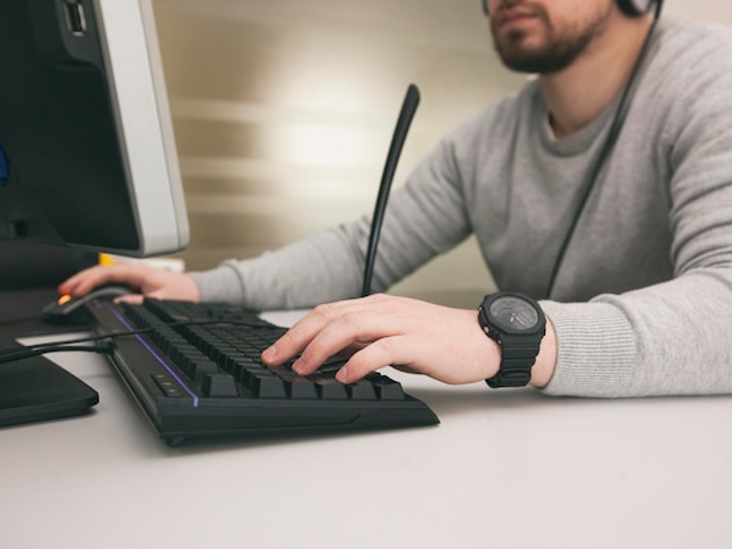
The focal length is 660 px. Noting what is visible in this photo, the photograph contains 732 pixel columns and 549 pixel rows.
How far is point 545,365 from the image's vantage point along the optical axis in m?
0.52

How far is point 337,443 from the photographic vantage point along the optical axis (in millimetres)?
417

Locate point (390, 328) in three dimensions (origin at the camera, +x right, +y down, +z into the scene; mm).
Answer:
(18, 40, 489)

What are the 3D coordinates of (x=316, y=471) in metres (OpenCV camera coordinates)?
(-0.03, 0.11, 0.37)

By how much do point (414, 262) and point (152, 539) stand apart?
3.16 feet

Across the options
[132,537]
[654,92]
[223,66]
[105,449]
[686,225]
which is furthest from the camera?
[223,66]

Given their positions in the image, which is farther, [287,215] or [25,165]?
[287,215]

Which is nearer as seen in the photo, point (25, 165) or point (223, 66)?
point (25, 165)

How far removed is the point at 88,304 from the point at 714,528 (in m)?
0.73

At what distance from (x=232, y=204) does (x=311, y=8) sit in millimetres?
478

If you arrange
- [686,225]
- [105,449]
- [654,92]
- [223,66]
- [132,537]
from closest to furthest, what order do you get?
[132,537] → [105,449] → [686,225] → [654,92] → [223,66]

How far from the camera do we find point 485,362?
504 millimetres

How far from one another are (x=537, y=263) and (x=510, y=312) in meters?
0.59

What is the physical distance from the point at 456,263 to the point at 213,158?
0.71 metres

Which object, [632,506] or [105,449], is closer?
[632,506]

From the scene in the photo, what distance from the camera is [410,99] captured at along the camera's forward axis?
0.74 metres

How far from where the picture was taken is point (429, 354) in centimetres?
48

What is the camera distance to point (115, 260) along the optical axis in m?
1.38

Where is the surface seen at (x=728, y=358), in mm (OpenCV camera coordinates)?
(295, 69, 534)

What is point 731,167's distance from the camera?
0.68 m

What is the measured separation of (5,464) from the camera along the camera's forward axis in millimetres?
379

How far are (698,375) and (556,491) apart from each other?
0.81 feet

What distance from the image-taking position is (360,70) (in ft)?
5.09
